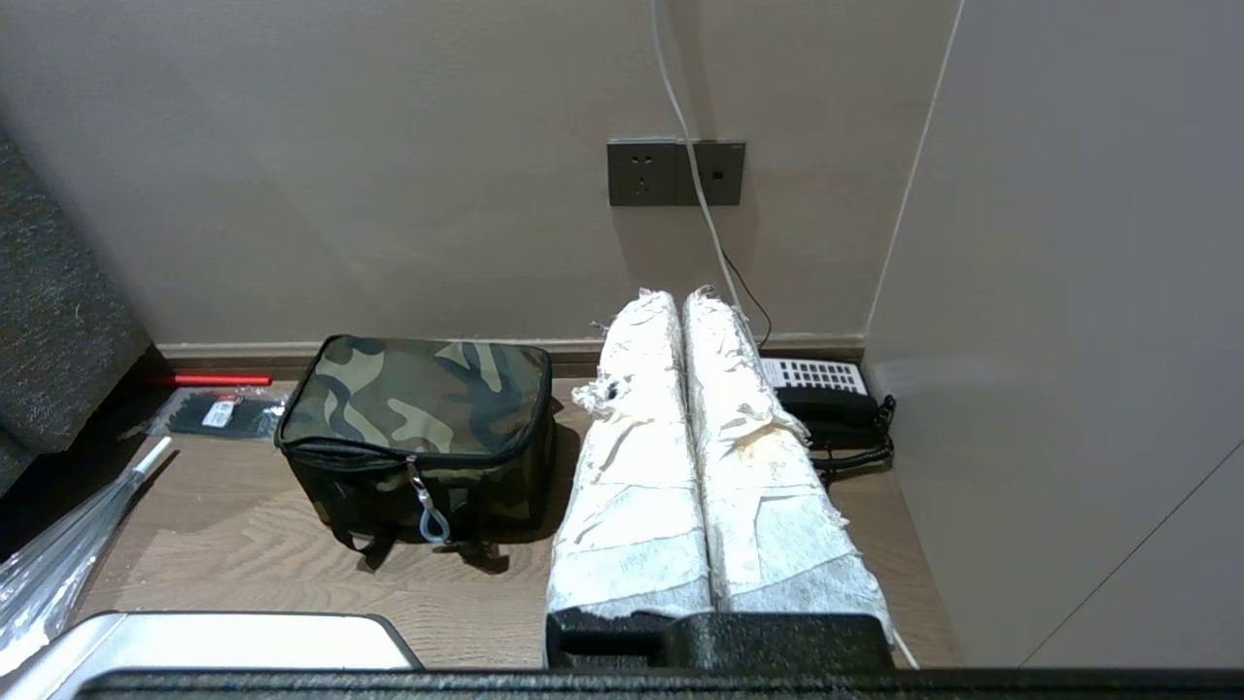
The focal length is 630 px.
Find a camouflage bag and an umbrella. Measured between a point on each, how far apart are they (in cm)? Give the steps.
Camouflage bag: pixel (412, 440), depth: about 74.6 cm
Umbrella: pixel (45, 572), depth: about 77.5 cm
Offset across the image: about 49.9 cm
Depth offset = 77.5 - 74.6 = 2.9 cm
Total distance = sqrt(offset across the image^2 + depth offset^2) = sqrt(49.9^2 + 2.9^2) = 50.0 cm
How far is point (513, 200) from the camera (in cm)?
84.2
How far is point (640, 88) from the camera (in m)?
0.741
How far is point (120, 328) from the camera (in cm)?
91.9
